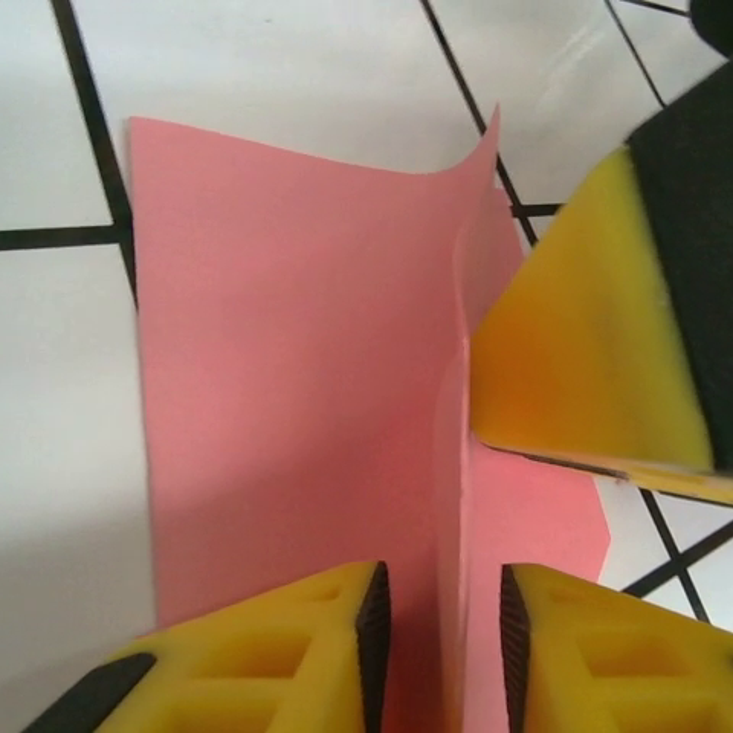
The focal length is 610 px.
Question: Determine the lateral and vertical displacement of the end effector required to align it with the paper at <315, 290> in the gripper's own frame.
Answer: left 2.7 cm and up 3.1 cm

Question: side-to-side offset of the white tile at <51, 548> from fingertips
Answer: left 5.8 cm

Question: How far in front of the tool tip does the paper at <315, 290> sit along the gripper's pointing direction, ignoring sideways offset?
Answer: 5.1 cm

